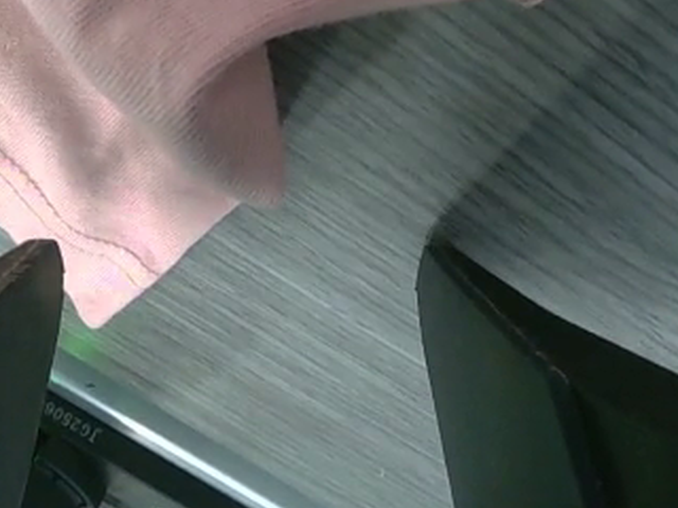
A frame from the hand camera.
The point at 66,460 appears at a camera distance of 25 cm.
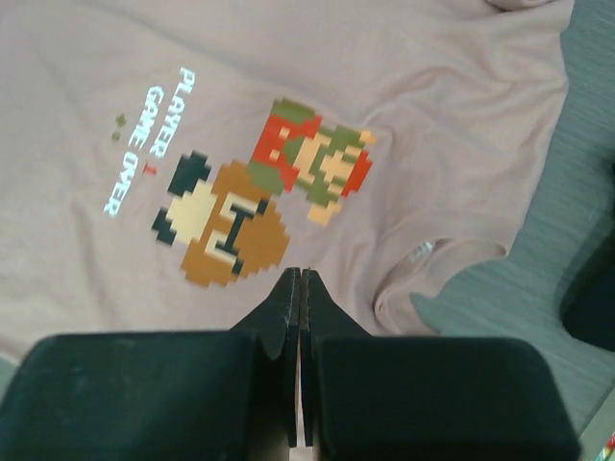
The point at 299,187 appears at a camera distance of 31 cm.
